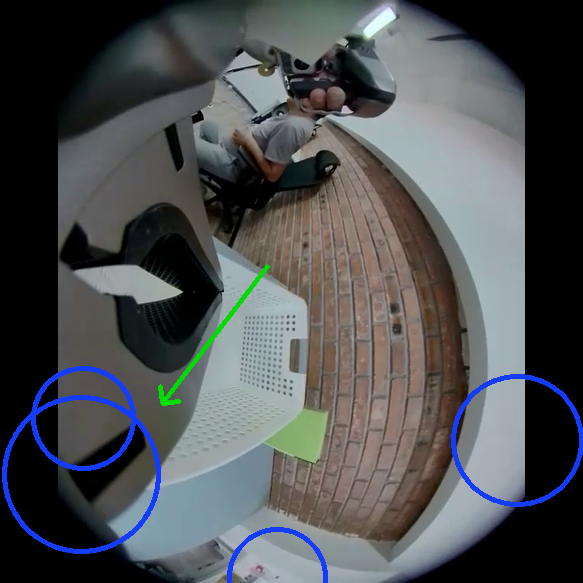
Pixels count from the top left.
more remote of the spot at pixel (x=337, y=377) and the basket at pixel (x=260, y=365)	the spot at pixel (x=337, y=377)
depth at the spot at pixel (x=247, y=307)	14 inches
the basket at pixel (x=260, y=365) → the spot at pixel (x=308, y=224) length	31 inches
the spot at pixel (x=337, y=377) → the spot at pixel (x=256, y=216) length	55 inches
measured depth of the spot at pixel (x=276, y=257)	33 inches
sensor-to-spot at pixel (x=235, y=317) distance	15 inches
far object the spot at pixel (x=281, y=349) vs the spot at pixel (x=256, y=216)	the spot at pixel (x=256, y=216)
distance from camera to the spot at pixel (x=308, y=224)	31 inches
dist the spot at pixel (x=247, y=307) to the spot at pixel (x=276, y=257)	21 inches
